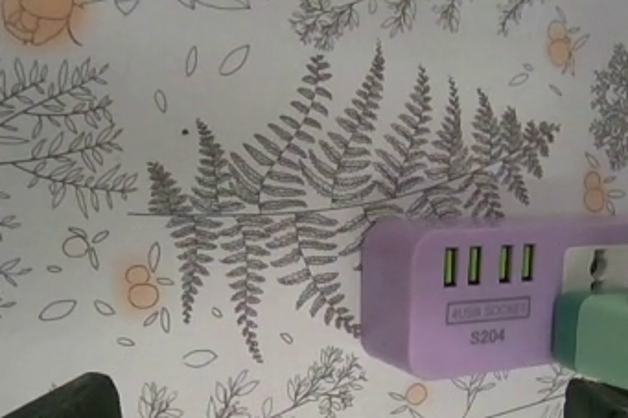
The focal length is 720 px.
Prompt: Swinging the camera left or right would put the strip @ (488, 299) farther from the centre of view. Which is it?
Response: Left.

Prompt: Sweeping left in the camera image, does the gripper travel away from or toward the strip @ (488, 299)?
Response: Away from.

